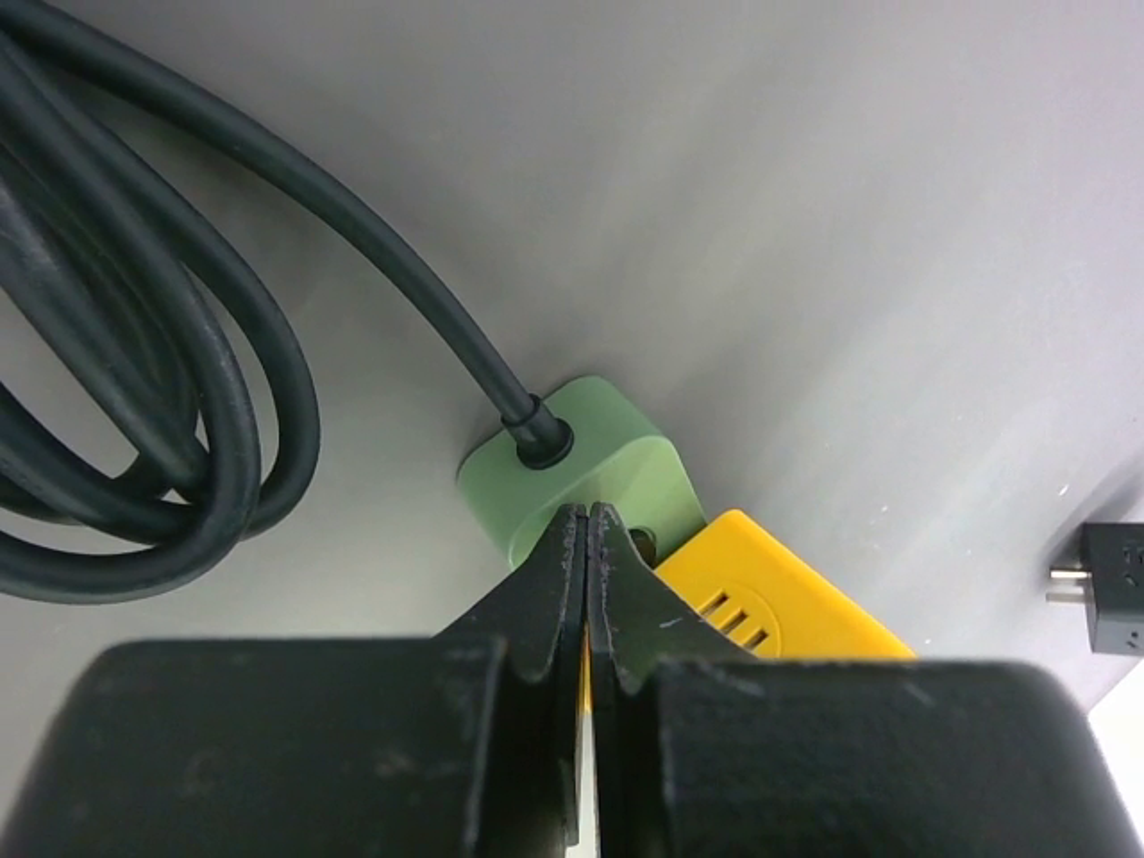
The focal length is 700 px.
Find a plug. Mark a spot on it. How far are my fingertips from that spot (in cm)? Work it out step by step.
Where the fingertips would meet: at (585, 520), depth ≈ 14.9 cm
Plug: at (1105, 581), depth ≈ 38.1 cm
Ahead = object depth - fingertip depth = 38.1 - 14.9 = 23.2 cm
Right of the fingertips ≈ 28.9 cm
Down from the fingertips ≈ 6.5 cm
Distance = √(ahead² + right² + down²) = √(23.2² + 28.9² + 6.5²) = 37.6 cm
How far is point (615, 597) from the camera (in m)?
0.093
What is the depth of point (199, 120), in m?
0.100
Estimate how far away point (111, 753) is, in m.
0.031
